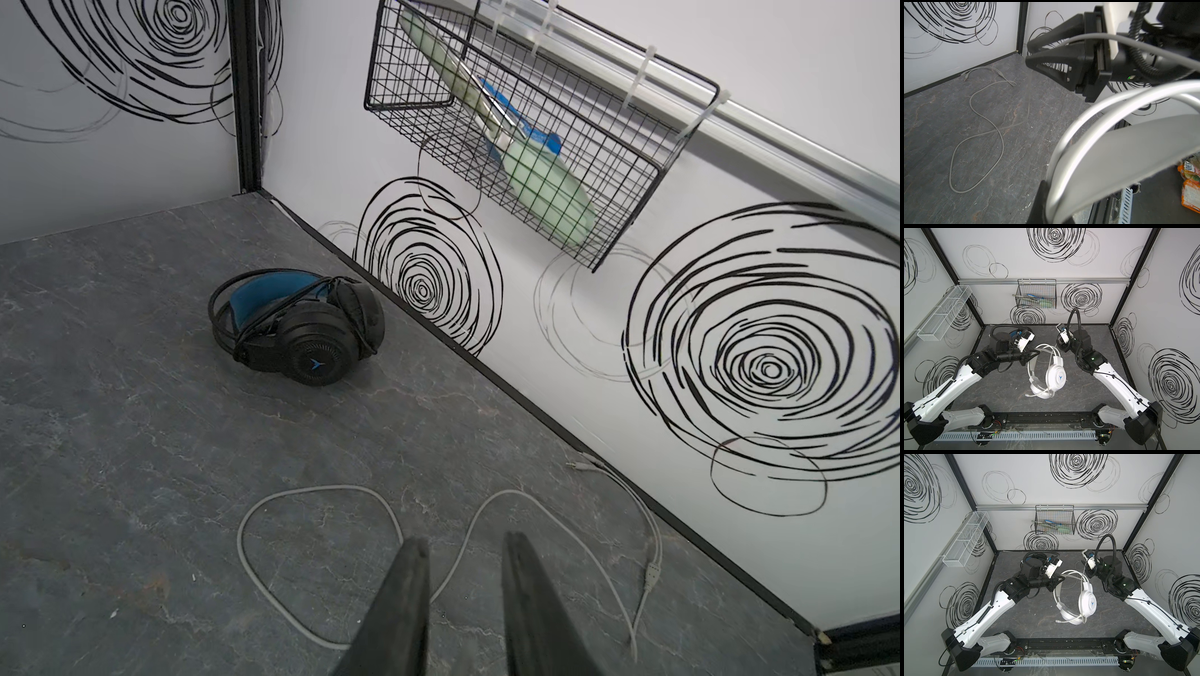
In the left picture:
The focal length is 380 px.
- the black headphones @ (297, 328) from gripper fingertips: 40 cm
